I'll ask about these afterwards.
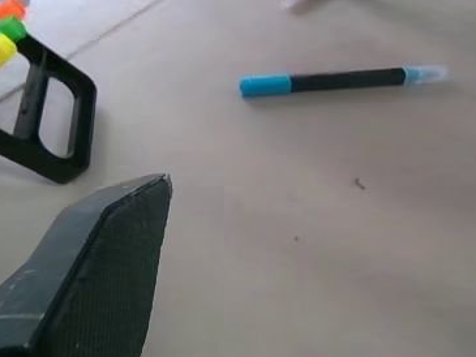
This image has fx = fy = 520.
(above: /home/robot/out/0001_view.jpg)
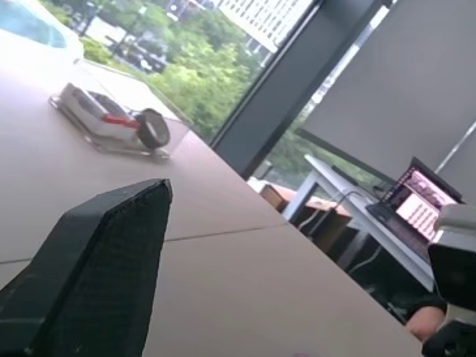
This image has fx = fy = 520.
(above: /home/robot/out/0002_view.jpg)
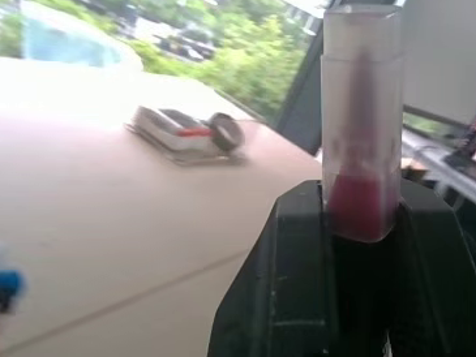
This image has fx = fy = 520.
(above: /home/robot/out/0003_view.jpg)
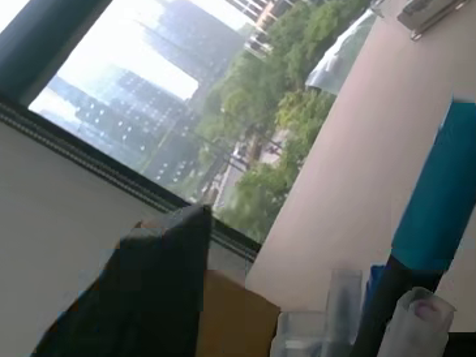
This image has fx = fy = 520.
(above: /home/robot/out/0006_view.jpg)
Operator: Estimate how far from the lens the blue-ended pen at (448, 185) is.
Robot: About 0.093 m
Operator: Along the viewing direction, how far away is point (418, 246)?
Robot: About 0.092 m
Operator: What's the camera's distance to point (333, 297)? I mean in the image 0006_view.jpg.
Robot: About 0.135 m
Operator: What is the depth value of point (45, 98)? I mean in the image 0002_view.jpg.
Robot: About 0.587 m
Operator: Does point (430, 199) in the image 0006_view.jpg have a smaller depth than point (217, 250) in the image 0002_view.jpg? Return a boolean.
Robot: True
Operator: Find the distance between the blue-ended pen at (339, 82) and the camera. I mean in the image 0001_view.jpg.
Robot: About 0.318 m
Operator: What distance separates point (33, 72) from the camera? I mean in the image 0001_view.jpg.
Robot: About 0.282 m
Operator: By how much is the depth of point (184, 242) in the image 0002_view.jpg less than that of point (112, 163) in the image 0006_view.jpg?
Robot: 0.149 m
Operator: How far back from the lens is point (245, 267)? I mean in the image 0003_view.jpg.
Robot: About 0.071 m
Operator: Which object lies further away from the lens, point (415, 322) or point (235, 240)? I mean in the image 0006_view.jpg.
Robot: Point (235, 240)
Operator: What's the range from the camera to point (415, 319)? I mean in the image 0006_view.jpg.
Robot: About 0.086 m
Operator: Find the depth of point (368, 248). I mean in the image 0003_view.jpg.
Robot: About 0.072 m
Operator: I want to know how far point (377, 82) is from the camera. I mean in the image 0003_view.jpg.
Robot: About 0.068 m
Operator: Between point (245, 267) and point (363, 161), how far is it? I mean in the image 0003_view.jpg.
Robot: About 0.022 m
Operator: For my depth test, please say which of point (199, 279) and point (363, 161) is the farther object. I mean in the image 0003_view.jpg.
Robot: Point (199, 279)
